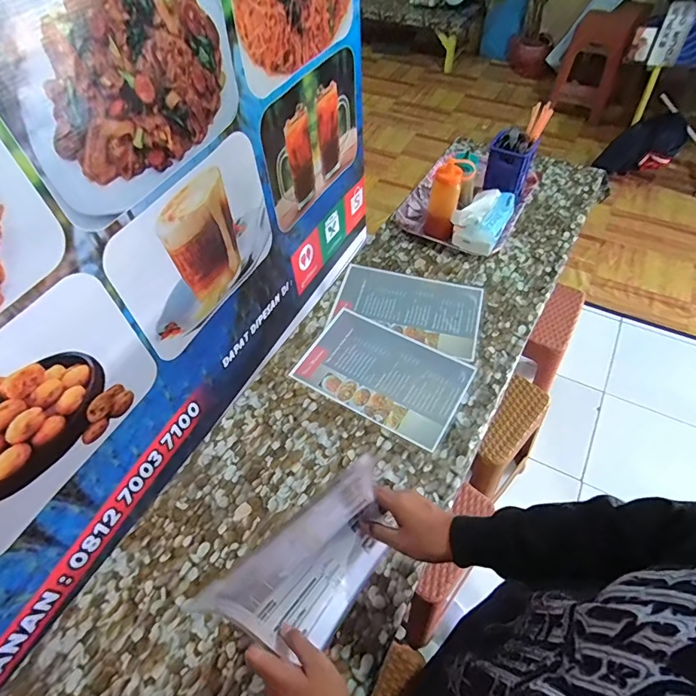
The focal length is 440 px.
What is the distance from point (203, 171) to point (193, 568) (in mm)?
894

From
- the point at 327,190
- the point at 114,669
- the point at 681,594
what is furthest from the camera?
the point at 327,190

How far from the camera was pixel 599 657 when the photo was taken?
24.6 cm

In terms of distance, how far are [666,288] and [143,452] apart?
7.609 feet

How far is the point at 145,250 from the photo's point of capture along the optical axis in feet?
3.324

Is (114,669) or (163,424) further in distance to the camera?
(163,424)

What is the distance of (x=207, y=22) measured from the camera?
947mm

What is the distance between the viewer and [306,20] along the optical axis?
4.098 feet

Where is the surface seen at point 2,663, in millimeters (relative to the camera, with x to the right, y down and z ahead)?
(-829, 757, 1058)

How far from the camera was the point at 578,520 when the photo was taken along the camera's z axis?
0.468 m

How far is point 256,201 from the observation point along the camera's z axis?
134.0cm

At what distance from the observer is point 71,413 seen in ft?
3.263

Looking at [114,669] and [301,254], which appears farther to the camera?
[301,254]

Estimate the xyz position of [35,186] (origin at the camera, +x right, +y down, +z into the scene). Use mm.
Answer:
(-533, -275, 750)

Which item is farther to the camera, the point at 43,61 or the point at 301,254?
the point at 301,254

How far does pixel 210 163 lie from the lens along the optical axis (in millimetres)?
1114

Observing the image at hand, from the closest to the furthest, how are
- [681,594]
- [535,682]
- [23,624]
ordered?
1. [681,594]
2. [535,682]
3. [23,624]

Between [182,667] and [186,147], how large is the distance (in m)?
1.003

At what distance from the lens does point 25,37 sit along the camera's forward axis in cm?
67.2

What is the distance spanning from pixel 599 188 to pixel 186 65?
3.714 feet

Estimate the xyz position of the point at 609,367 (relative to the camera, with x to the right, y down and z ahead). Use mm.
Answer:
(1091, 80, 1841)

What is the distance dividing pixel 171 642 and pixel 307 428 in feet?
1.266

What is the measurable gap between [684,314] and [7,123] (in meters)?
2.439
